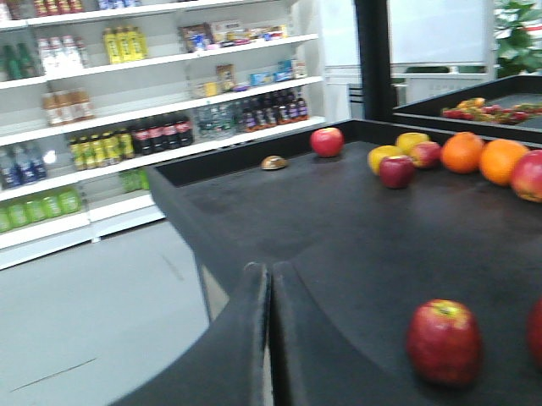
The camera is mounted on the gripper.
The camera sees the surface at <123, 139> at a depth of 2745 millimeters.
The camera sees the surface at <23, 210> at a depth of 2602 millimeters.
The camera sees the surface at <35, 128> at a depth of 2694 millimeters.
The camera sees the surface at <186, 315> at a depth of 1775 millimeters.
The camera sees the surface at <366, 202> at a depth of 910 millimeters.
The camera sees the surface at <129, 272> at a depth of 2210 millimeters.
